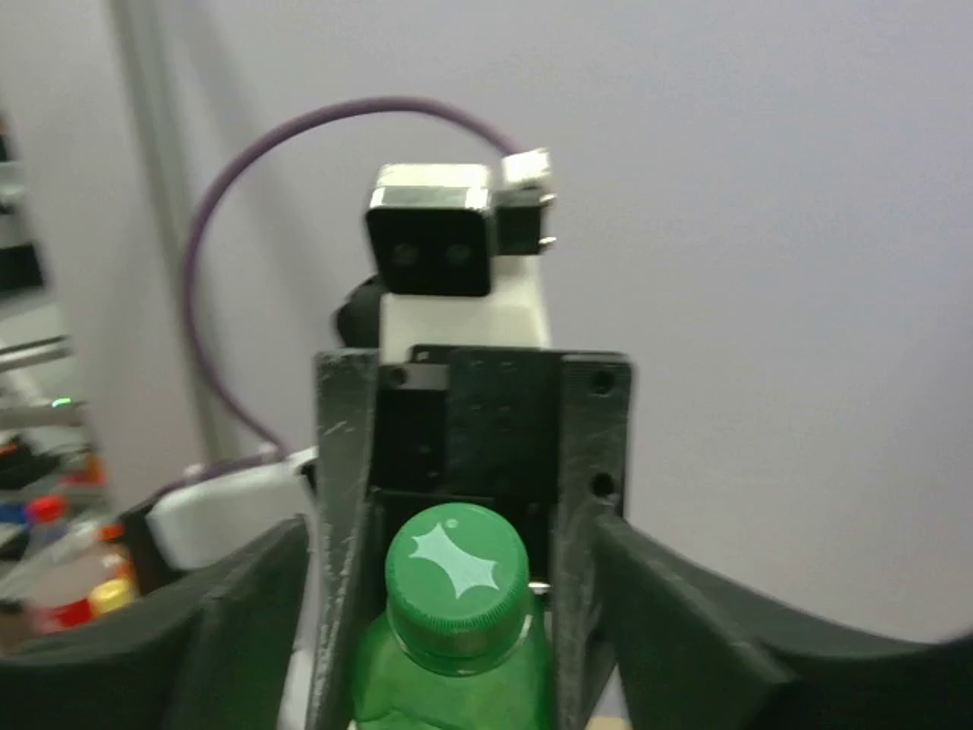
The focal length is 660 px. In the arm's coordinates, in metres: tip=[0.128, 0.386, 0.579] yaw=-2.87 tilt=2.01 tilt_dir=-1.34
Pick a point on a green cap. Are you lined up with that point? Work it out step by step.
Green cap: pixel (456, 554)
Going straight down, the gripper lands at: (451, 534)
Error right in the image ~ 0.001 m
Error up in the image ~ -0.007 m
Image right, in the arm's axes = (cos(yaw), sin(yaw)) = (cos(-2.87), sin(-2.87)) = (-0.963, -0.268)
Image up, in the arm's axes = (-sin(yaw), cos(yaw)) = (0.268, -0.963)
Move = error right * image right + error up * image up = 0.001 * (-0.963, -0.268) + (-0.007) * (0.268, -0.963) = (-0.003, 0.006) m
New position = tip + move = (0.128, 0.386) + (-0.003, 0.006) = (0.125, 0.392) m
Length of the move = sqrt((-0.003)**2 + 0.006**2) = 0.007 m
Lined up (within 0.02 m)? 0.007 < 0.02, so yes
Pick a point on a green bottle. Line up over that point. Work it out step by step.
Green bottle: pixel (452, 662)
Going straight down, the gripper lands at: (451, 534)
Error right in the image ~ -0.001 m
Error up in the image ~ -0.015 m
Image right, in the arm's axes = (cos(yaw), sin(yaw)) = (cos(-2.87), sin(-2.87)) = (-0.963, -0.268)
Image up, in the arm's axes = (-sin(yaw), cos(yaw)) = (0.268, -0.963)
Move = error right * image right + error up * image up = -0.001 * (-0.963, -0.268) + (-0.015) * (0.268, -0.963) = (-0.003, 0.015) m
New position = tip + move = (0.128, 0.386) + (-0.003, 0.015) = (0.125, 0.401) m
Length of the move = sqrt((-0.003)**2 + 0.015**2) = 0.015 m
Lined up before the move (within 0.02 m)? 0.015 < 0.02, so yes
